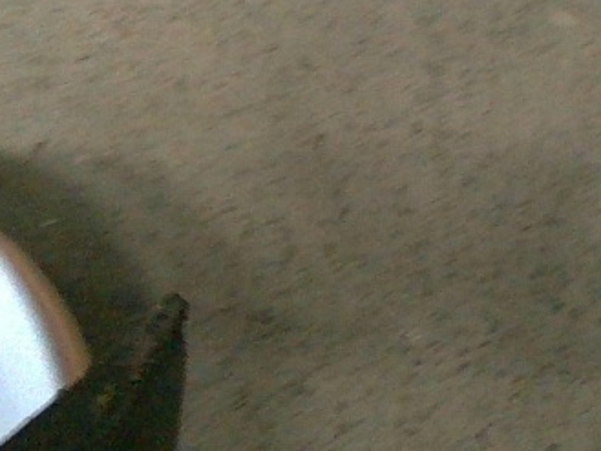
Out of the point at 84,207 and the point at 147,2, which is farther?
the point at 147,2

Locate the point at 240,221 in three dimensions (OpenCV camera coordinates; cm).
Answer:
(-2.0, -0.2, 25.2)

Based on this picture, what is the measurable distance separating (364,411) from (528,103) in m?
0.115

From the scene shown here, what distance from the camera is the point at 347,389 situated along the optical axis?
220 mm

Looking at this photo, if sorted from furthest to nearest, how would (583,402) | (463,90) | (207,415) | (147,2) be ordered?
(147,2) → (463,90) → (207,415) → (583,402)

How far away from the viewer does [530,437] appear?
20.2 centimetres

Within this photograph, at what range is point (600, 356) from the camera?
204 mm

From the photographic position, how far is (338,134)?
0.255 meters

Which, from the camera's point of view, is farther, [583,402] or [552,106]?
[552,106]

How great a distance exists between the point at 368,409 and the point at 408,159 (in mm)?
82

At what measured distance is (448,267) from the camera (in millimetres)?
225

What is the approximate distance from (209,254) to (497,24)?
13.2 cm

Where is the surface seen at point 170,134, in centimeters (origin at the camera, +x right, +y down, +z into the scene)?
(-4.7, -3.4, 27.2)

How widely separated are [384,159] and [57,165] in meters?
0.123

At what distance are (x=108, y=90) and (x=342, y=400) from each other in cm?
15.1

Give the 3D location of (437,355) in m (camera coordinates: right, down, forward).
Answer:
(0.041, 0.038, 0.216)

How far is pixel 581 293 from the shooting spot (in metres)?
0.211

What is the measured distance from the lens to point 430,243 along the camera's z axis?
0.754 ft

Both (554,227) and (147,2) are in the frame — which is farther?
(147,2)

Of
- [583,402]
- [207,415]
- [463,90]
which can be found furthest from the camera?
[463,90]

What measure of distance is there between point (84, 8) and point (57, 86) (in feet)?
0.125

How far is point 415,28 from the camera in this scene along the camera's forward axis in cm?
26.4

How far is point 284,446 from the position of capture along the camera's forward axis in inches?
8.61
